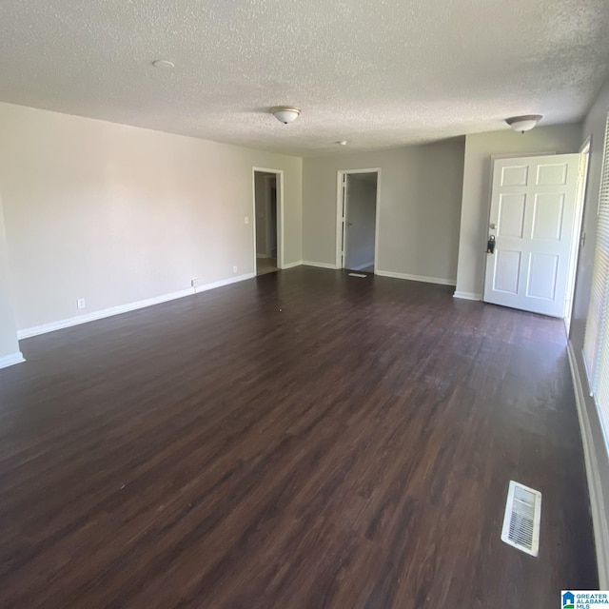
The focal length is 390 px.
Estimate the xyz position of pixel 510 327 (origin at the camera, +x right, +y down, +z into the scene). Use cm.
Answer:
(247, 28, 465)

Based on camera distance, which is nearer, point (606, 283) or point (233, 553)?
point (233, 553)

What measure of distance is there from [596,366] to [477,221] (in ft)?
12.6

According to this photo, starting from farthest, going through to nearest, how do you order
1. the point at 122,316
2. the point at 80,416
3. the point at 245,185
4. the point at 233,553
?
1. the point at 245,185
2. the point at 122,316
3. the point at 80,416
4. the point at 233,553

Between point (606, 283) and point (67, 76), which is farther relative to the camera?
point (67, 76)

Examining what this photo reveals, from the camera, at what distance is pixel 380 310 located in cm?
538

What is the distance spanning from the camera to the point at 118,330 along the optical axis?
459 cm

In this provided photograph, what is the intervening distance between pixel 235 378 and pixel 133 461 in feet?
3.90

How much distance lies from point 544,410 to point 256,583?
2.40m

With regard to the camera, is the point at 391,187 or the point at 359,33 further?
the point at 391,187

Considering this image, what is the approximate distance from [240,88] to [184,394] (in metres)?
2.62

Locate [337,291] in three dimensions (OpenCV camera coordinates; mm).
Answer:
(547, -214, 6465)

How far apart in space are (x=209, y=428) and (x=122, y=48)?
2.56 meters

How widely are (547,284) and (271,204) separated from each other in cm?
688

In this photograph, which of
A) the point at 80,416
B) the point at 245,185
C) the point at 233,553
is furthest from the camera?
the point at 245,185

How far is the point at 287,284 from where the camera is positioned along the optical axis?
23.1 ft

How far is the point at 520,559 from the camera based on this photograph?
166 cm

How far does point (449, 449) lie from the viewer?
94.8 inches

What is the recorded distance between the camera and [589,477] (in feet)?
6.96

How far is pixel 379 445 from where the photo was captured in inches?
96.2

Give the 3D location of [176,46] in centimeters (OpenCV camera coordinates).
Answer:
(-81, -164, 246)

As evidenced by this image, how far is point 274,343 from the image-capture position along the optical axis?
4.21 m

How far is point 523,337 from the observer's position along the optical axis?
14.2ft
